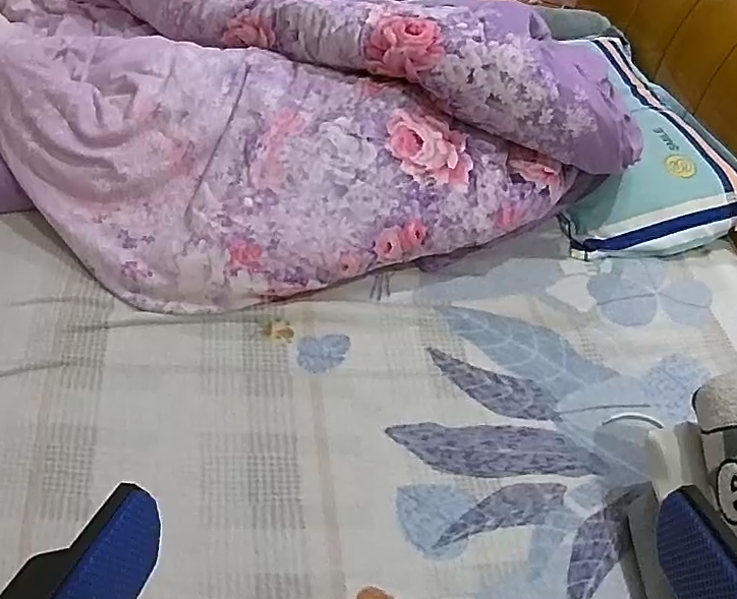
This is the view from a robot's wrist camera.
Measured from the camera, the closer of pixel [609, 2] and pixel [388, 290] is pixel [388, 290].
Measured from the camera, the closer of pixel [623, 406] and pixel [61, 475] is pixel [61, 475].
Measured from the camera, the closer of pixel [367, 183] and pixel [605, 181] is pixel [367, 183].
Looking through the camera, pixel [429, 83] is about 0.83 m away.
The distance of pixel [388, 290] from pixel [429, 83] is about 0.30 m.
